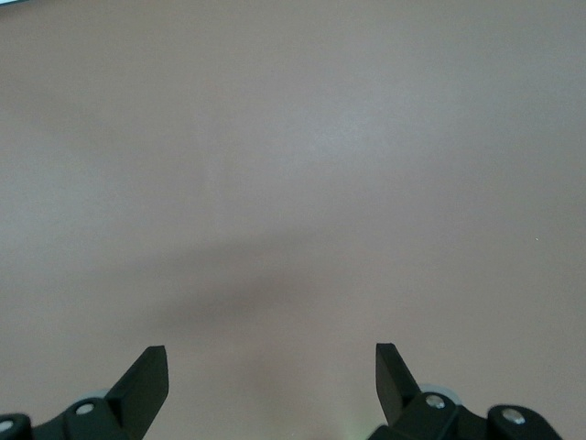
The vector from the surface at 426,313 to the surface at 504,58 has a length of 47.4 cm.
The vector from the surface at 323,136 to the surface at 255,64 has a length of 17.2 cm.
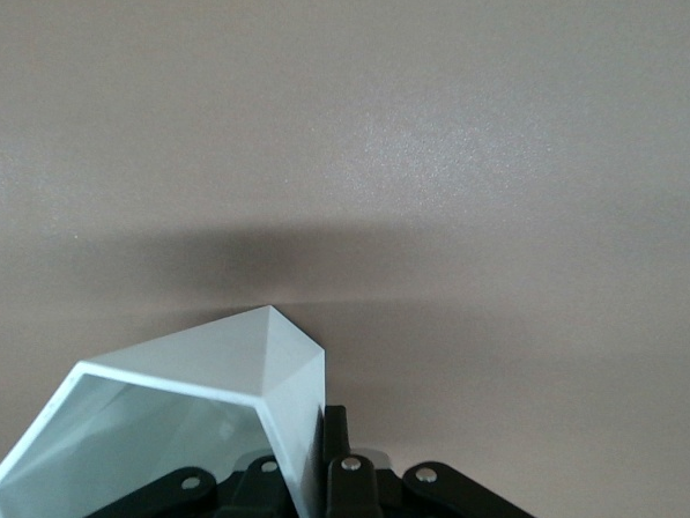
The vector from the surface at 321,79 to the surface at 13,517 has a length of 18.0 cm.
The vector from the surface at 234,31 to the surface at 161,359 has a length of 14.1 cm.
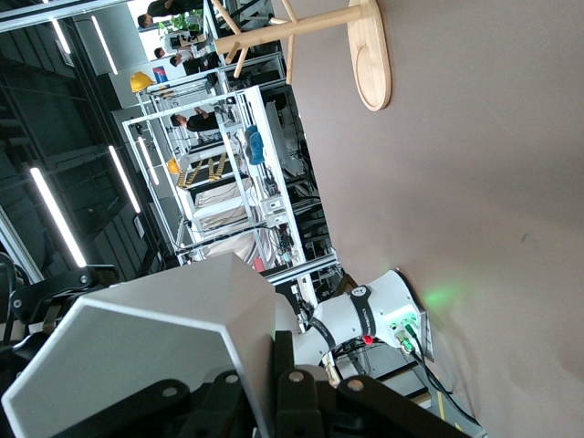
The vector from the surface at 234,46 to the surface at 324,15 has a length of 17.9 cm.
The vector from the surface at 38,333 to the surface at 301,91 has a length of 125.0 cm.
